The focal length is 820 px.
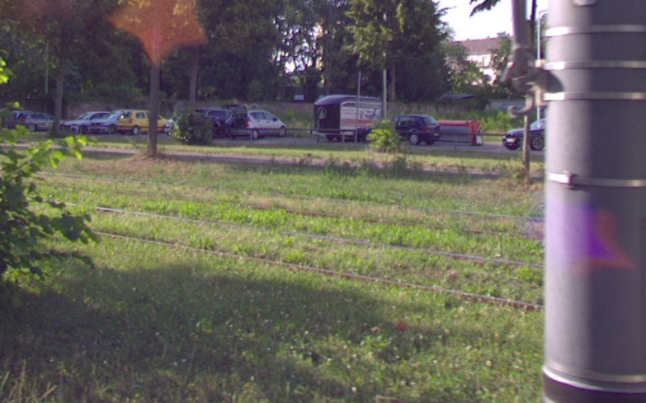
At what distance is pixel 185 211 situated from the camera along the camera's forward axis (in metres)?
11.2

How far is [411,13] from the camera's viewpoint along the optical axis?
89.9ft

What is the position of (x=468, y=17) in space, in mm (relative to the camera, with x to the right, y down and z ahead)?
(2460, -3042, 14007)

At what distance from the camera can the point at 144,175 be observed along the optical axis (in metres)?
17.7

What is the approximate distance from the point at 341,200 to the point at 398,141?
1525 centimetres

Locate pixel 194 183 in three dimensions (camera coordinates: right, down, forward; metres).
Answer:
(-2.50, -0.34, 15.83)

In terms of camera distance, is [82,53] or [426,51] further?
[82,53]

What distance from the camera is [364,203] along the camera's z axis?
42.9 feet

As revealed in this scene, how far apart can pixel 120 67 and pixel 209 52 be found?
4405 centimetres

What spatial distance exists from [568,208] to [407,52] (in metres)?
16.7

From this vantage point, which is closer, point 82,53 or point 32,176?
point 32,176

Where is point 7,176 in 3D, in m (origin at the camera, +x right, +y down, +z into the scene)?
(-2.13, -0.15, 5.42)

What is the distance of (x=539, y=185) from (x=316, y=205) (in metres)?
4.13

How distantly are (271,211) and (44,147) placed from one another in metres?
5.81

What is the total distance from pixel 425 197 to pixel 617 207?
2.90 m

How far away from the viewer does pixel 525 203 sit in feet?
41.5

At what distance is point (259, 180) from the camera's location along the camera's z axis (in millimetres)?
15434

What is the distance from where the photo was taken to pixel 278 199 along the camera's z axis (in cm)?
1332

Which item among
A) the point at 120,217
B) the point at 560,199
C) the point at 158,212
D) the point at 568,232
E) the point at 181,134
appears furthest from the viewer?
the point at 181,134

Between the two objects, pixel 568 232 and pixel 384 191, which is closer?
pixel 568 232

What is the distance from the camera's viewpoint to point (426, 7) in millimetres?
26970

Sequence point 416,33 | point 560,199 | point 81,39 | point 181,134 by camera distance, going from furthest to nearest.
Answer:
point 81,39, point 181,134, point 416,33, point 560,199

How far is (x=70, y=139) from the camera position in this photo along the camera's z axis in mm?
5895
